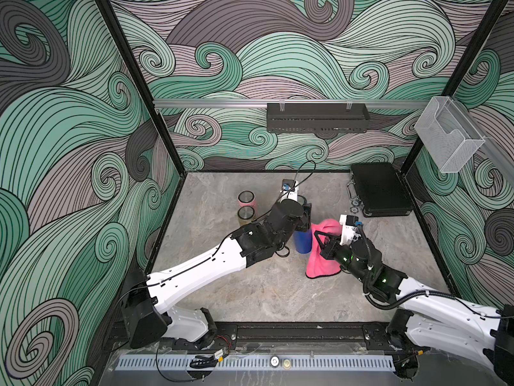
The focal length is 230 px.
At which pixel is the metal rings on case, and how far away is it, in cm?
(353, 192), 114.8 cm
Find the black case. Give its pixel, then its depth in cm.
(379, 197), 107.0 cm
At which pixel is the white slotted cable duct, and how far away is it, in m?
(342, 363), 0.708 m
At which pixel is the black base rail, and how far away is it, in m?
(227, 335), 0.745 m
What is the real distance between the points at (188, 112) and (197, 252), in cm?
60.1
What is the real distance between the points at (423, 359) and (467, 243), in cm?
43.2
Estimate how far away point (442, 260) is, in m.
0.971
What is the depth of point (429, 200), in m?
1.075
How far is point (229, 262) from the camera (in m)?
0.468
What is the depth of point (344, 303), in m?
0.819
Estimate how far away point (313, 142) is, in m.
1.153
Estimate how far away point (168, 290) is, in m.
0.415
